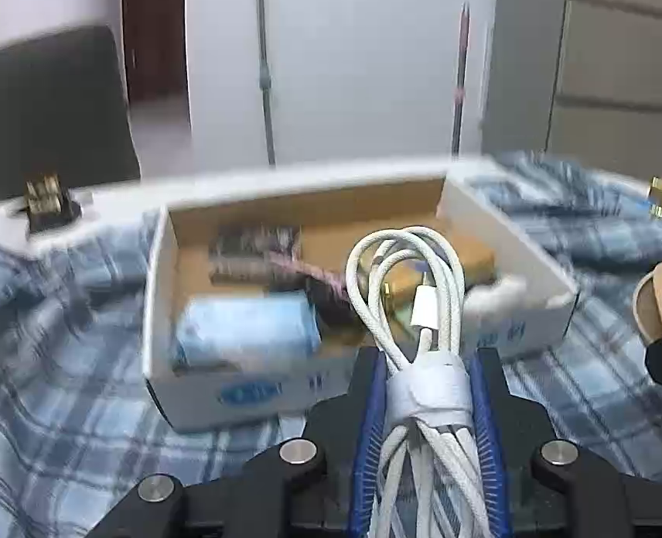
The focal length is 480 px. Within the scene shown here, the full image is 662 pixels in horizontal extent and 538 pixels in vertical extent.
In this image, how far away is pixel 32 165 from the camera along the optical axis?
37.13 inches

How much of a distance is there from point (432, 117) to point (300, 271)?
4.223 feet

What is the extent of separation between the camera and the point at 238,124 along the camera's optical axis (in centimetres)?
143.9

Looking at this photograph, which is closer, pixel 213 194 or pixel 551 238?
pixel 551 238

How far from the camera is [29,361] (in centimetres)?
23.9

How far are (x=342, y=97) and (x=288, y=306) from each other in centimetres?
126.3

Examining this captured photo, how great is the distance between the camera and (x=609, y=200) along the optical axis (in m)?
0.43

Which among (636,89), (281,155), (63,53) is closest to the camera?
(63,53)

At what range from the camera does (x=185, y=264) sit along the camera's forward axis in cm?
35.8

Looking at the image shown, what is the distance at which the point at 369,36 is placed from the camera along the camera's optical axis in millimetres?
1312

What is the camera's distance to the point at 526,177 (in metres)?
0.51

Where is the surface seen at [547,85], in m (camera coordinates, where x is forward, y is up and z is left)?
(1.000, 0.445, -0.510)

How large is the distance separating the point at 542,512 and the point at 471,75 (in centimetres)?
153.4

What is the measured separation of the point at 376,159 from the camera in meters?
1.53

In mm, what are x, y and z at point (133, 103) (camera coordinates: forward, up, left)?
(3845, 1420, 1838)

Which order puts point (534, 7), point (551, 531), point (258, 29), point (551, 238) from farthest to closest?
point (258, 29)
point (534, 7)
point (551, 238)
point (551, 531)

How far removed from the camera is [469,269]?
30.9 cm

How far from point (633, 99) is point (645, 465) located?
107.5 cm

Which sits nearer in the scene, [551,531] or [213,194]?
[551,531]

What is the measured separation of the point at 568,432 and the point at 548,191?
1.084ft

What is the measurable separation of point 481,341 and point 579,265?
15.6 cm

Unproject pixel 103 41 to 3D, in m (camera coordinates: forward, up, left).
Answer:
(0.896, 0.486, 0.539)

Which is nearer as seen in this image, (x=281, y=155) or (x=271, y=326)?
(x=271, y=326)
